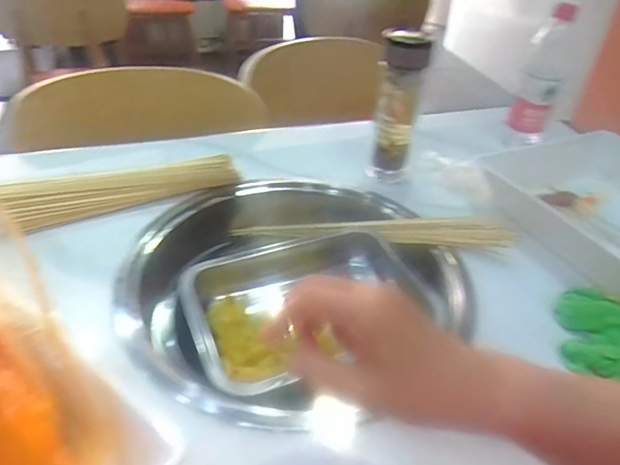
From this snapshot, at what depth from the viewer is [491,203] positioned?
28.12 inches

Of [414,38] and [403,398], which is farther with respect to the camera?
[414,38]

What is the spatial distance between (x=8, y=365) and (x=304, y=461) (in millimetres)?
234

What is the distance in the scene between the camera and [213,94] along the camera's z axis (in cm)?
83.4

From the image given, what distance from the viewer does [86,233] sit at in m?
0.597

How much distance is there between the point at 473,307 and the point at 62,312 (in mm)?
430

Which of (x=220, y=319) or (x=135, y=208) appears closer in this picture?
(x=220, y=319)

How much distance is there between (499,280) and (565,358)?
0.111 m

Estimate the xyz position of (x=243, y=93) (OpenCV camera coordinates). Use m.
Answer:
(-0.111, -0.233, 0.830)

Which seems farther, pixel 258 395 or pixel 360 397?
pixel 258 395

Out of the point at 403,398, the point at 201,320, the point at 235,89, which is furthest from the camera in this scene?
the point at 235,89

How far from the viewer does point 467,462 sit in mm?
390

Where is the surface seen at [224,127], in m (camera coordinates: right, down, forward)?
(-0.147, -0.183, 0.857)

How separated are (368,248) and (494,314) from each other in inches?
6.74

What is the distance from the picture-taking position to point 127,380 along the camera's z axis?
44.5 centimetres

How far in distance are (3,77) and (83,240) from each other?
71.68 inches

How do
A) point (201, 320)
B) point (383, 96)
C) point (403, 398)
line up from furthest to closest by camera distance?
point (383, 96) → point (201, 320) → point (403, 398)

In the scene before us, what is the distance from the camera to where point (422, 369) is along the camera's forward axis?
295mm

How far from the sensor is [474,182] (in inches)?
28.68

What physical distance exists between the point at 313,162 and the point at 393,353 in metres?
0.520

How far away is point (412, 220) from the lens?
64.4 centimetres

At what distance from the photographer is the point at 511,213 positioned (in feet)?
2.240

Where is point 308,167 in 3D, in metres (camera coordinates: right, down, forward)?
(-0.003, -0.103, 0.786)
